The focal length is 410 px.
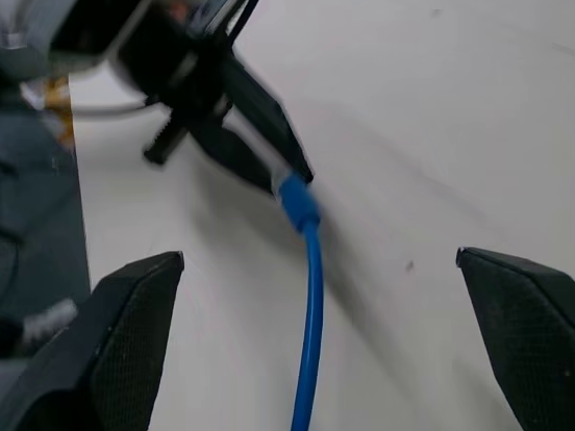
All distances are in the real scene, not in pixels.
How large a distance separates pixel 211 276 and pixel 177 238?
4.1cm

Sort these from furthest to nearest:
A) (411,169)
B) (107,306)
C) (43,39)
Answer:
(411,169)
(43,39)
(107,306)

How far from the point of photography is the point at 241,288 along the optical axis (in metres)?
0.231

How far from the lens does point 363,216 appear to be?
0.818 ft

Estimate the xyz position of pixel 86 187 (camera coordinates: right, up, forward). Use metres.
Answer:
(-0.154, 0.021, 0.312)

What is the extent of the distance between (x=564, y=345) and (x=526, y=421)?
2.0cm

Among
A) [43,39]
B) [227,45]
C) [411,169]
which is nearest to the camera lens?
[43,39]

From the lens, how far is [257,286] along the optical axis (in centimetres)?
23.0

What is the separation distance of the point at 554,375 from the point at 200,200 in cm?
24.1

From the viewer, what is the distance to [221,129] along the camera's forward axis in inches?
8.02

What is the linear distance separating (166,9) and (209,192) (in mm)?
125

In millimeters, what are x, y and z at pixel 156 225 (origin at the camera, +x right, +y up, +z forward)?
(-88, -7, 275)

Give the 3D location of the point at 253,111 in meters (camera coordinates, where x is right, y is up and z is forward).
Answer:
(-0.015, 0.047, 0.187)

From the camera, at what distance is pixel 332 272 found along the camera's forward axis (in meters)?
0.227

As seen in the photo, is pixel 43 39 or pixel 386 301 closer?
pixel 43 39

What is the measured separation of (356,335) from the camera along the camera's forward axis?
198 mm

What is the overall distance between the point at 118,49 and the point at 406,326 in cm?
18.5

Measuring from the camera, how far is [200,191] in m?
0.287

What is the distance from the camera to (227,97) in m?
0.198

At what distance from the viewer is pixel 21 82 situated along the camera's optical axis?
0.224 metres

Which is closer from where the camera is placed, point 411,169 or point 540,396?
point 540,396
